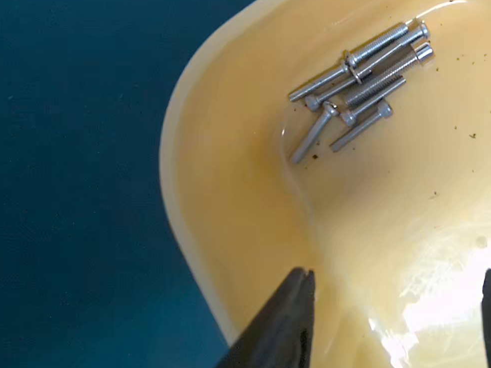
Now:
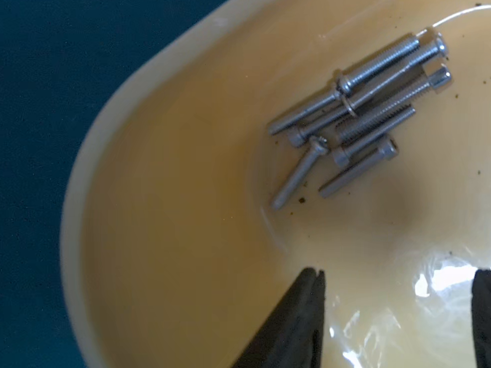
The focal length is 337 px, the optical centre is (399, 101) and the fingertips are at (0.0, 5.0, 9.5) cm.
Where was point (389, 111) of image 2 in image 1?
[386, 80]
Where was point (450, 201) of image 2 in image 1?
[435, 151]
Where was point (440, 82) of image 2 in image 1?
[424, 57]
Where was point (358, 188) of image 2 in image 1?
[361, 143]
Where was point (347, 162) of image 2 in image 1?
[353, 122]
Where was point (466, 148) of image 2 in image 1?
[446, 109]
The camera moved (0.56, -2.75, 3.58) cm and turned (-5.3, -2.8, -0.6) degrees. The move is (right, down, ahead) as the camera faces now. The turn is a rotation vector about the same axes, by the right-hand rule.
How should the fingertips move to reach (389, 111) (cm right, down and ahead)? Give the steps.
Match in image 1: (386, 80)
Lens distortion: small
Corrected for the turn = (386, 80) rotated by (5.3, 2.8, 0.6) degrees = (403, 48)
Disparity in y = 48 - 111 = -63 px
Pixels from centre = 48 - 101 = -53 px
Depth = (focal length * move down - pixels from centre * move ahead) / disparity = (337 * (-2.75) - (-53) * 3.58) / (-63) = (-926.75 - (-189.74)) / (-63) = -737.01 / (-63) = 11.7 cm
Right of the camera = (x - centre x) * depth / focal length = (389 - 399) * 11.7 / 337 = -0.3 cm
Down from the camera = (y - centre y) * depth / focal length = (111 - 101) * 11.7 / 337 = 0.3 cm
From the fingertips = (right, down, depth) - fingertips = (-0.3, 0.3, 11.7) - (0.0, 5.0, 9.5) = (-0.3, -4.7, 2.2) cm
If I closed now, would that point be between the fingertips? no
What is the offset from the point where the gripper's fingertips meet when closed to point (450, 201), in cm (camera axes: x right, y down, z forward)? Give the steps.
Match in image 1: (435, 151)
Lens distortion: small
Corrected for the turn = (435, 151) rotated by (5.3, 2.8, 0.6) degrees = (451, 120)
Disparity in y = 120 - 201 = -81 px
Pixels from centre = 120 - 101 = 19 px
Depth = (focal length * move down - pixels from centre * move ahead) / disparity = (337 * (-2.75) - 19 * 3.58) / (-81) = (-926.75 - 68.02) / (-81) = -994.77 / (-81) = 12.3 cm
Right of the camera ~ 1.9 cm
Down from the camera ~ 3.4 cm
From the fingertips = (right, down, depth) - fingertips = (1.9, 3.4, 12.3) - (0.0, 5.0, 9.5) = (1.9, -1.6, 2.8) cm
If I closed now, would that point be between the fingertips? no
